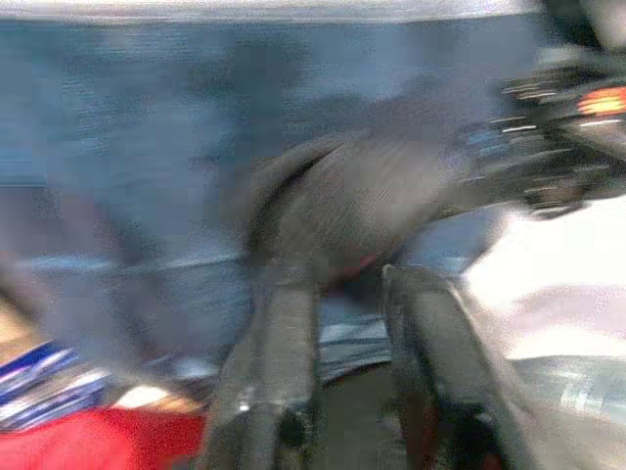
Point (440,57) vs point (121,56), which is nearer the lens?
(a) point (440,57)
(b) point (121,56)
b
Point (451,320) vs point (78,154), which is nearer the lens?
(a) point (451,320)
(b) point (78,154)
a
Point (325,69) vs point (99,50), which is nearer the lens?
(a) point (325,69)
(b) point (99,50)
b
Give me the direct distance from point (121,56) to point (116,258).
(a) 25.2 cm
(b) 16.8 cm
b
